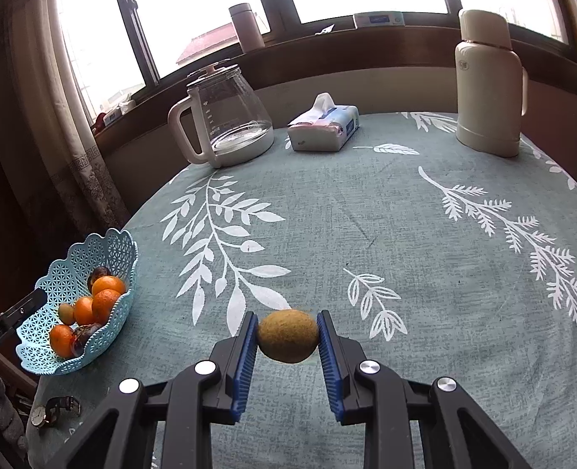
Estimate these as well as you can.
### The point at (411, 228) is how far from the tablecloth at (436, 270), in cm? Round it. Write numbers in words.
Six centimetres

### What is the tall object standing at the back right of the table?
It is a cream-coloured flask or jug with a handle.

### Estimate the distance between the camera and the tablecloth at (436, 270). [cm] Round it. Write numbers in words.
Nineteen centimetres

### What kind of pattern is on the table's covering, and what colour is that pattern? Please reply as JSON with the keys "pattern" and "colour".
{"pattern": "leafy branches", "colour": "white"}

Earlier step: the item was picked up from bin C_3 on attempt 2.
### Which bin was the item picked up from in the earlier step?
It was picked up from bin C_3.

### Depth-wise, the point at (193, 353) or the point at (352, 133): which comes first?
The point at (193, 353)

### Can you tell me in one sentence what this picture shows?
A two-fingered gripper holds a round brown object above a covered table, with a basket of fruit to one side and a glass pitcher, a tissue pack and a tall flask towards the back near some windows.

